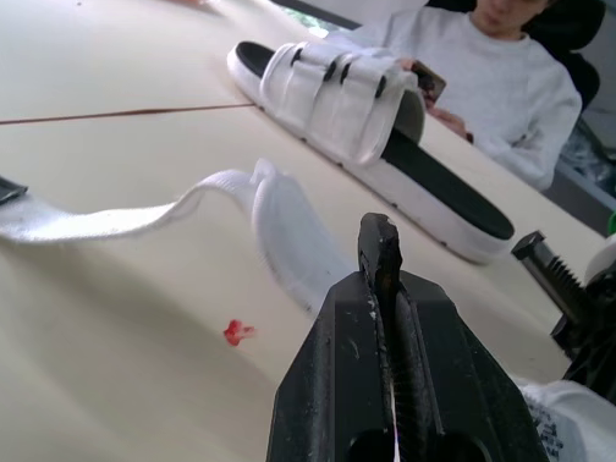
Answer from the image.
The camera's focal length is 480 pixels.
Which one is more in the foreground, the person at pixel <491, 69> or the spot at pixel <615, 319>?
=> The spot at pixel <615, 319> is closer.
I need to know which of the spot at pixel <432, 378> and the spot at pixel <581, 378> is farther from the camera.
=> The spot at pixel <581, 378>.
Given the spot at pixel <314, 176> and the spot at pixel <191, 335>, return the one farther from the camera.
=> The spot at pixel <314, 176> is further away.
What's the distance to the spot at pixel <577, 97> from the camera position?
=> Roughly 107 cm.
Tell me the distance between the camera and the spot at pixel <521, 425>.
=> About 6 cm from the camera.
